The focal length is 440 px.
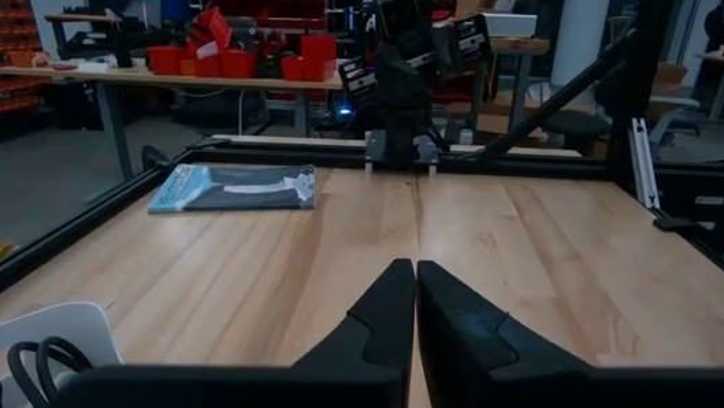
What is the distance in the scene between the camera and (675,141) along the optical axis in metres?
2.902

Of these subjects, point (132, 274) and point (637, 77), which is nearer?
point (132, 274)

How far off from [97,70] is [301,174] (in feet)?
8.469

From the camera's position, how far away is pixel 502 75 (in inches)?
131.94

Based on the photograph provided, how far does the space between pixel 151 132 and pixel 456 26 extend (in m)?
3.930

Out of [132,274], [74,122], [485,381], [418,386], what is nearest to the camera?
[485,381]

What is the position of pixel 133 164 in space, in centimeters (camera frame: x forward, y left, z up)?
(328.9, 166.1, 28.3)

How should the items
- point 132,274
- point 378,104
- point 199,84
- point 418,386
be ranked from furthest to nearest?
1. point 199,84
2. point 378,104
3. point 132,274
4. point 418,386

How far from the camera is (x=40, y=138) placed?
421.3cm

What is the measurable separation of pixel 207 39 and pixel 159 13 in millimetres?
840

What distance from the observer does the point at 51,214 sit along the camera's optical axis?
8.714 ft

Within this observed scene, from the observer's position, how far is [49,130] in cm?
444.0

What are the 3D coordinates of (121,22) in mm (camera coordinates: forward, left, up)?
(2803, 1491, 1124)

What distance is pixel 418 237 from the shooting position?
53.2 centimetres

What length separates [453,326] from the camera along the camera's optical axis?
7.3 cm

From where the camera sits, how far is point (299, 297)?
1.369 feet

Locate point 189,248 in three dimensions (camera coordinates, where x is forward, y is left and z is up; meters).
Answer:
(0.506, 0.193, -0.050)

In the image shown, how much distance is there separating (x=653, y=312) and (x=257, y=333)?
356 mm

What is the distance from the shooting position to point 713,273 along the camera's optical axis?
0.455 metres

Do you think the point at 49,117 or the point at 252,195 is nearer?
the point at 252,195

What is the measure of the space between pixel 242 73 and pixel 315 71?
405mm

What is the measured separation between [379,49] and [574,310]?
35.3cm

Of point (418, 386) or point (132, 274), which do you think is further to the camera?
point (132, 274)
